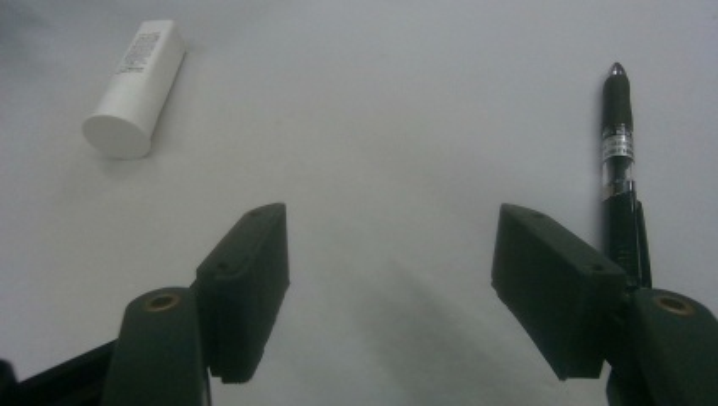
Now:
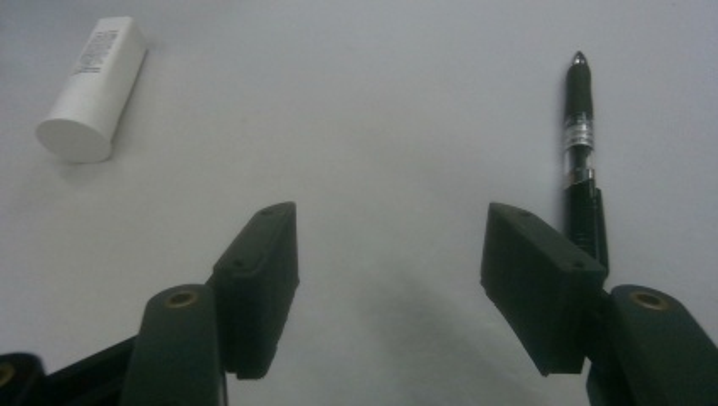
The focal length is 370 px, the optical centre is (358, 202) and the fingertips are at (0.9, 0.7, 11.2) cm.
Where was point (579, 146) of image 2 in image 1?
[618, 157]
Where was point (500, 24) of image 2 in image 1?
[533, 34]
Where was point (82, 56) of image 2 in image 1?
[126, 56]
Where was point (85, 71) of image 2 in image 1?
[129, 71]
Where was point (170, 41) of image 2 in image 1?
[208, 44]
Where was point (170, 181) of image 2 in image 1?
[204, 180]
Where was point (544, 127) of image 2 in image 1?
[579, 138]
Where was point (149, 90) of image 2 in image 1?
[187, 91]
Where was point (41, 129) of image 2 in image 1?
[87, 125]
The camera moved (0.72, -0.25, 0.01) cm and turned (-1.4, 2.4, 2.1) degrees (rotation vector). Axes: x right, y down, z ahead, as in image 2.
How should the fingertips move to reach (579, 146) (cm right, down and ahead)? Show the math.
Match in image 1: (618, 157)
Lens distortion: small, but there's too little parallax to triangulate reliably
Estimated depth ≈ 16.0 cm
Right of the camera ≈ 9.7 cm
Down from the camera ≈ -2.5 cm
Offset = (right, down, depth) − fingertips = (9.7, -2.5, 16.0) − (0.9, 0.7, 11.2) = (8.8, -3.2, 4.8) cm
Between the fingers? no
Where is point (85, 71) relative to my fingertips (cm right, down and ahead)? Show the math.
Match in image 1: (129, 71)
Lens distortion: small
Without the rotation = (129, 71) rotated by (1.4, -2.4, -2.1) degrees = (100, 66)
Shift in x = 100 − 85 = 15 px
Pixels from centre = 100 − 358 = -258 px
Depth = (focal length × move right − pixels from centre × move ahead) / shift = (370 × 0.72 − (-258) × 0.01) / 15 = (266.4 − (-2.58)) / 15 = 268.98 / 15 = 17.9 cm
Right of the camera ≈ -13.4 cm
Down from the camera ≈ -6.4 cm
Offset = (right, down, depth) − fingertips = (-13.4, -6.4, 17.9) − (0.9, 0.7, 11.2) = (-14.3, -7.1, 6.7) cm
Between the fingers? no
